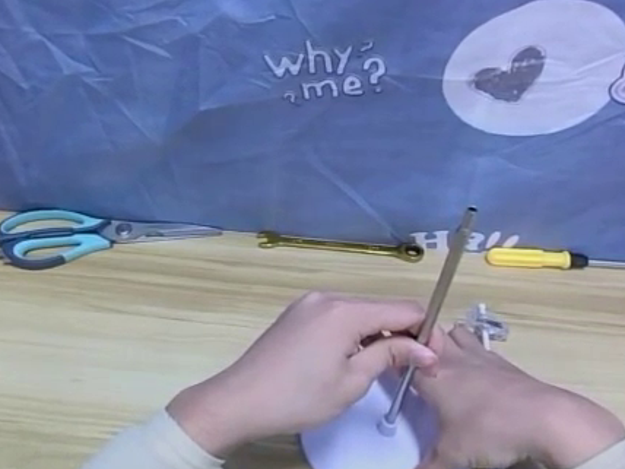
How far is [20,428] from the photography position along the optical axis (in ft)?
1.634

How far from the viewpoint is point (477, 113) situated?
0.524 meters

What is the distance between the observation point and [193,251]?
0.633 meters

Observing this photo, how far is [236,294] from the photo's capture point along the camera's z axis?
0.612 meters

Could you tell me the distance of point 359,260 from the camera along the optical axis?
641 millimetres

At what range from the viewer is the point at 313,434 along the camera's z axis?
0.503 m

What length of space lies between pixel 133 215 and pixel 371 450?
324 mm

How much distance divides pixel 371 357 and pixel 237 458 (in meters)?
0.167

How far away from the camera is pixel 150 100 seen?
1.721 ft

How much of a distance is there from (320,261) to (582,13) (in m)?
0.318

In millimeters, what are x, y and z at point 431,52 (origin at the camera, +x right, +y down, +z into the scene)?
(82, -141, 472)

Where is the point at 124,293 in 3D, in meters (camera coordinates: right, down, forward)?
(-0.168, 0.058, 0.600)

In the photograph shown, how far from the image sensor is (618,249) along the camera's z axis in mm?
630

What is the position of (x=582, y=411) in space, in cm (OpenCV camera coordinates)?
(15.7, 11.5, 40.6)

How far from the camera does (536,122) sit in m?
0.529
